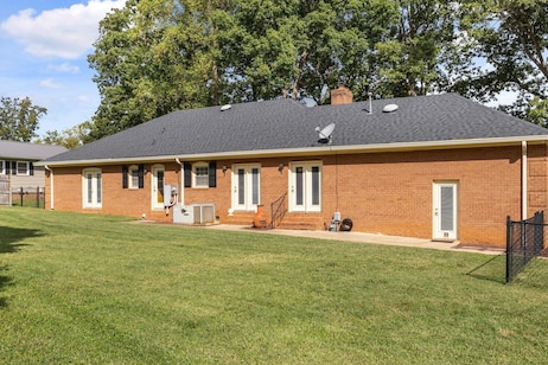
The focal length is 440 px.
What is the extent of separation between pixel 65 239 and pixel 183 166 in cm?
835

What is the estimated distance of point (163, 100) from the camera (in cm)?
3369

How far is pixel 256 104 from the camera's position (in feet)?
73.6

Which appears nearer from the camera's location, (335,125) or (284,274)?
(284,274)

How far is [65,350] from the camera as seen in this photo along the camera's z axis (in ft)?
14.1

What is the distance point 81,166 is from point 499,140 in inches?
761

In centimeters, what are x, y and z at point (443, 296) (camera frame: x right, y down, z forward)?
(256, 173, 660)

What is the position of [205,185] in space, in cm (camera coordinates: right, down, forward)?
(-294, 13, 1923)

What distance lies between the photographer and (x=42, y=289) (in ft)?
21.0

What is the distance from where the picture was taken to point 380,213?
15419 mm

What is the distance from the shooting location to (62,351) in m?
4.27

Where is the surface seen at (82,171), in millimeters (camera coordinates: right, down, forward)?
(-9790, -574, 22909)

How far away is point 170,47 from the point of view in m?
32.7

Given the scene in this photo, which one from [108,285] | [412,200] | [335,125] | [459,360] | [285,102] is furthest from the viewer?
[285,102]

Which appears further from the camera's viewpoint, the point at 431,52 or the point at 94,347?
the point at 431,52

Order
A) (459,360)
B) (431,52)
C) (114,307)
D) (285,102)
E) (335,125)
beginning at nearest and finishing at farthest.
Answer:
(459,360)
(114,307)
(335,125)
(285,102)
(431,52)

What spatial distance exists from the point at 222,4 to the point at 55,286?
3154cm

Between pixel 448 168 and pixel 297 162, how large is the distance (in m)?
5.61

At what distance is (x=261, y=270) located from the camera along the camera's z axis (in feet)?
27.1

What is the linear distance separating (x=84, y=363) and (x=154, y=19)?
35.4 metres

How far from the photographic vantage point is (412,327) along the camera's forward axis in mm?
5168

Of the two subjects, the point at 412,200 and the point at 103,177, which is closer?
the point at 412,200

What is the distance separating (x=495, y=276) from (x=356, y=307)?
390cm
